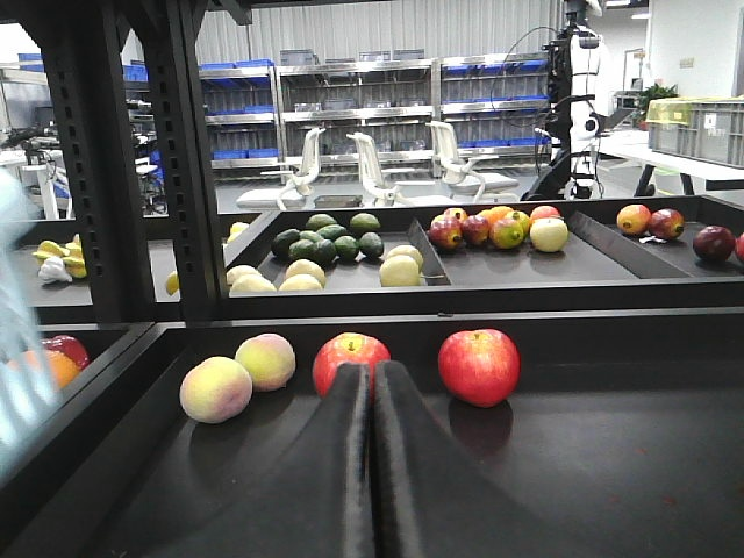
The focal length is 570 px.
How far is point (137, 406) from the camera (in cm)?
66.8
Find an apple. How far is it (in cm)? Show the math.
Pixel: (479, 360)
Endpoints: (438, 368), (520, 368)
Apparent size = 520 - 438 = 82 px
True size ≈ 9.7 cm
Distance from the camera = focal length · true size / apparent size = 570 · 9.7 / 82 = 67.4 cm
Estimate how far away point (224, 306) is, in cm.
90.1
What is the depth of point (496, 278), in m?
1.17
